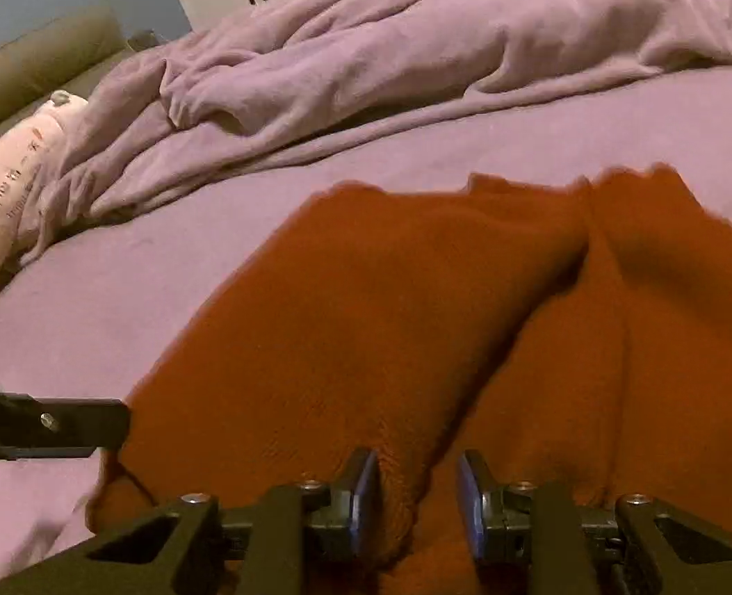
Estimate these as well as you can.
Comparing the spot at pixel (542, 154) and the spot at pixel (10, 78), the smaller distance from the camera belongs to the spot at pixel (542, 154).
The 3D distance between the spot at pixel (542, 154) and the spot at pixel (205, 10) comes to 238.2 cm.
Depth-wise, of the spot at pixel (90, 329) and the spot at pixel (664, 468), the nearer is the spot at pixel (664, 468).
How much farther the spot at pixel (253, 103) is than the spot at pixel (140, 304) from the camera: 15.3 cm.
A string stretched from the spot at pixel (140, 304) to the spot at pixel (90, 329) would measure 6.5 cm.
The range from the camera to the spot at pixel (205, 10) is 214.0 cm.
